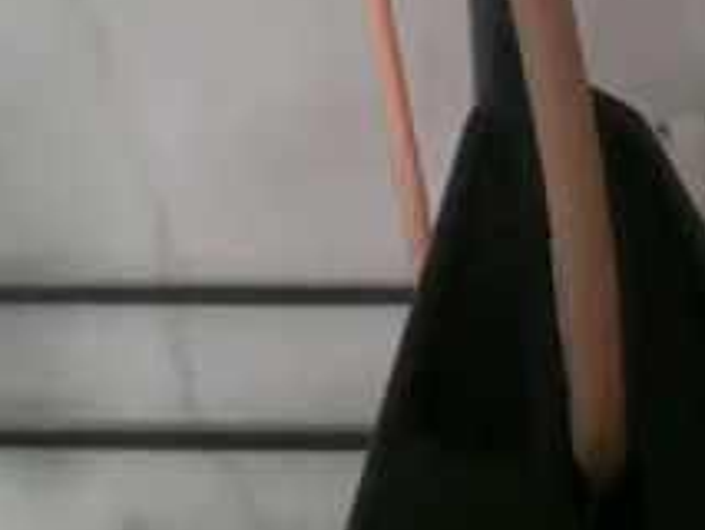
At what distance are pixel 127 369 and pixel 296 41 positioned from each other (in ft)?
1.298

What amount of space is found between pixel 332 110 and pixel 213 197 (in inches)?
6.24

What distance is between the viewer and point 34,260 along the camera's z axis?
1177 millimetres

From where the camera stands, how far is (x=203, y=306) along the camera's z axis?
114.4cm

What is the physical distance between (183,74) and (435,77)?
0.280 m

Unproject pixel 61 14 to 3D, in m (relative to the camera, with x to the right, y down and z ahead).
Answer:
(-0.327, -0.285, 1.226)

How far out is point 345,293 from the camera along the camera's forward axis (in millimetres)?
1122

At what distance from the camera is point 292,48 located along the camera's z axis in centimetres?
118.9

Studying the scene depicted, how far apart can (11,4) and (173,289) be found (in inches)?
15.38

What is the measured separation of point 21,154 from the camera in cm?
120.2

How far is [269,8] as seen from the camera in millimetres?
1201

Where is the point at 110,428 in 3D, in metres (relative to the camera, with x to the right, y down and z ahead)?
(-0.240, 0.163, 1.133)

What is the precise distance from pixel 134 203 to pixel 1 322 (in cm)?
18.2

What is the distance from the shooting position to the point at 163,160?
1.181m

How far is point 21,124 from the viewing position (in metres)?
1.207

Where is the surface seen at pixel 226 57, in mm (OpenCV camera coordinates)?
(-137, -232, 1196)

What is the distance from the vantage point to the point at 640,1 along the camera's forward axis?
3.795ft

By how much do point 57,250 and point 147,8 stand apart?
28.8 cm
